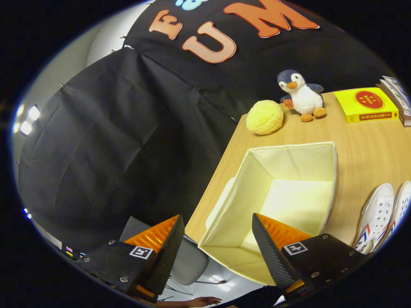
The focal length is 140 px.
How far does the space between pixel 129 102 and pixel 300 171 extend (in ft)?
3.279

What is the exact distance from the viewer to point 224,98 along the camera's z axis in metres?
0.959

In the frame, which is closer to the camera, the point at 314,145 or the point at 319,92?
the point at 314,145

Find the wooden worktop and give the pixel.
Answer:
(368, 150)

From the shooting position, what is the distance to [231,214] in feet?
0.851

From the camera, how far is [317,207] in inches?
8.69

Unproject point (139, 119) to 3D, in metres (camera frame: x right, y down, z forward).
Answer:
(-0.436, -0.261, 0.828)

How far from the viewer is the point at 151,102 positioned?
865mm

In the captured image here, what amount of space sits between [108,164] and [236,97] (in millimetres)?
982

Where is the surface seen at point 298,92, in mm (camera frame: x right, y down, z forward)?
(313, -251, 360)

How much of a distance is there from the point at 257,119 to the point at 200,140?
61.2 cm

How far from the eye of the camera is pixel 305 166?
9.18 inches

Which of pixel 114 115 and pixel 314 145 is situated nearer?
pixel 314 145

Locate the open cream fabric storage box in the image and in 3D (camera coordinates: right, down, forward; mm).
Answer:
[232,240], at (58, 228, 265)

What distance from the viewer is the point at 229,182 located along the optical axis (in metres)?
0.515

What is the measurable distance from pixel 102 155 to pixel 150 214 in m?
0.530

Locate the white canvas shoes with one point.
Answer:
(384,214)

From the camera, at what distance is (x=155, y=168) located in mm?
882

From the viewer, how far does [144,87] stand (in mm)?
832

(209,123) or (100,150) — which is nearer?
(100,150)
